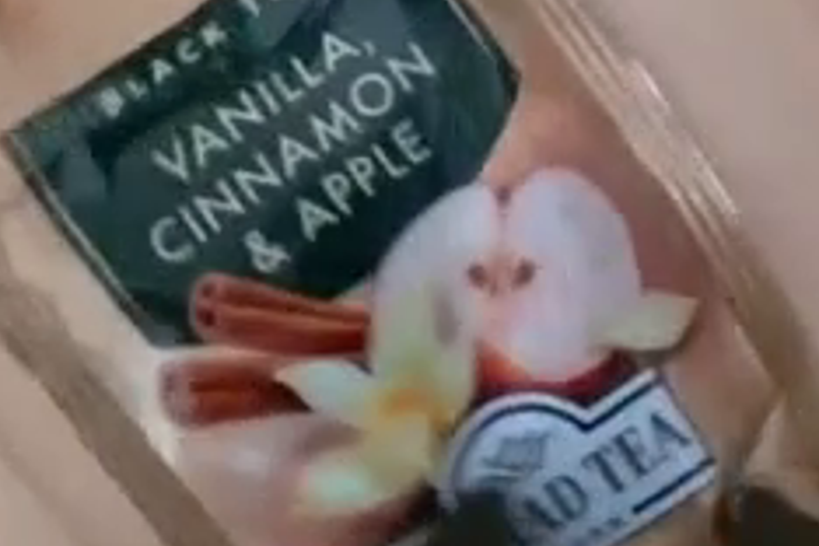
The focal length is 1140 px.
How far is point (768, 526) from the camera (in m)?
0.096
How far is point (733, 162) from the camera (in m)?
0.100
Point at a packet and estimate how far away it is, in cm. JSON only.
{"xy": [351, 257], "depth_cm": 9.7}
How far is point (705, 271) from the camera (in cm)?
9.6
